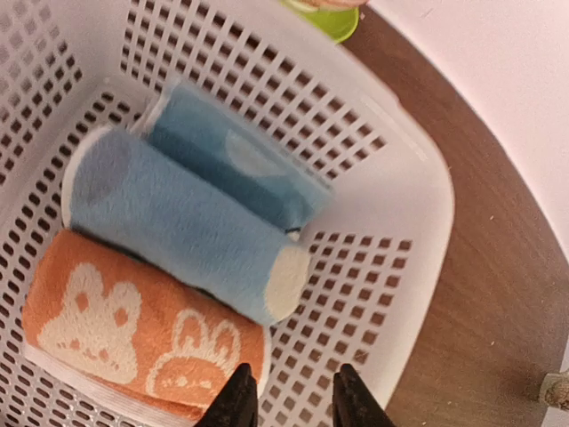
[request] Would nudging the camera leftward bring the white basket at pixel <84, 62> closer to the middle of the view?
[reply] Yes
[request] Turn this picture through a half turn: is the white basket at pixel <84, 62> then on the left or right of it?
[reply] Right
